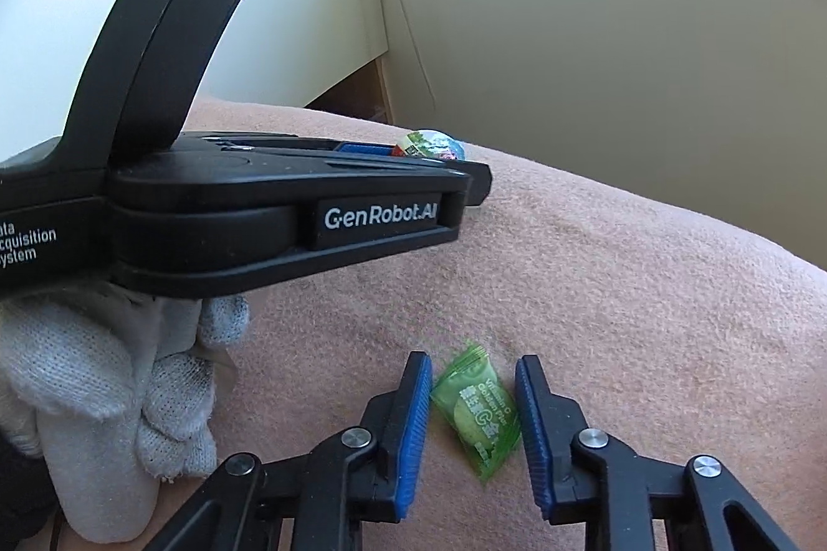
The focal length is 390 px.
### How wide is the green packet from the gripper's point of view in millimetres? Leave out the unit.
20

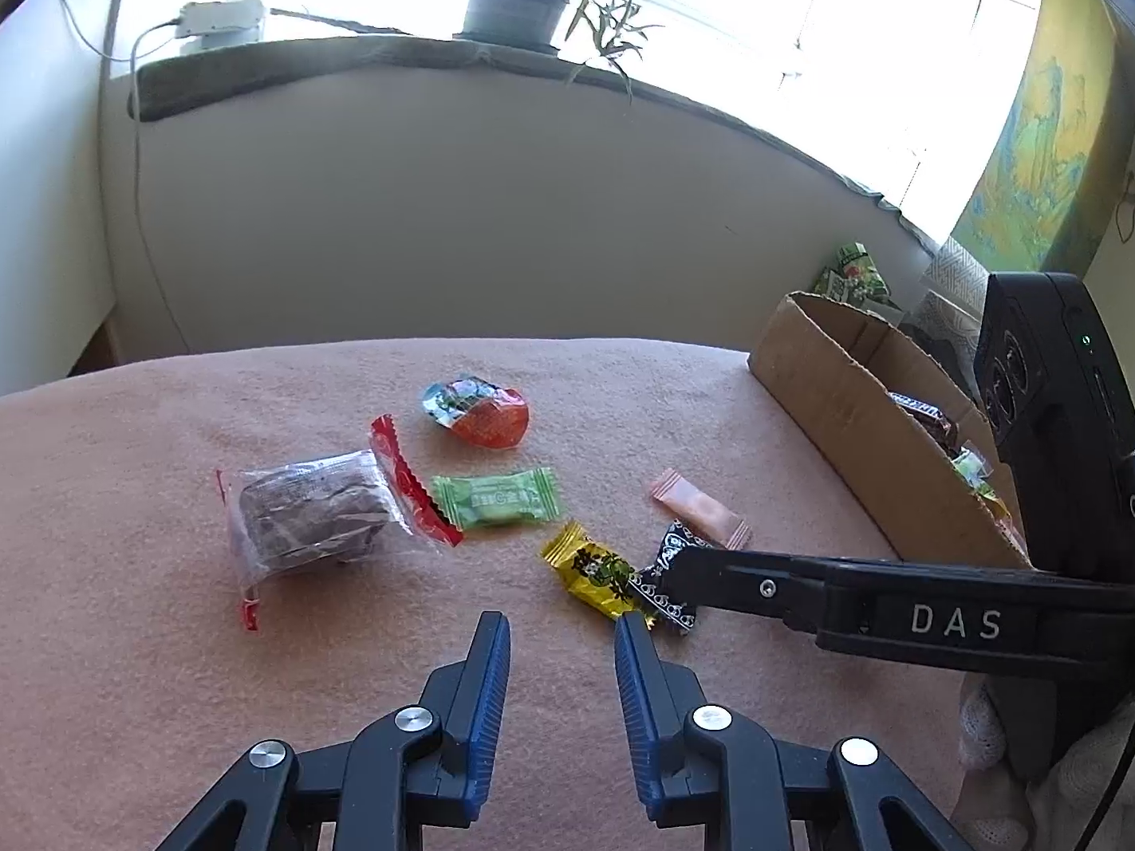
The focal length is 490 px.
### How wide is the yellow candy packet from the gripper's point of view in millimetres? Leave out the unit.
21

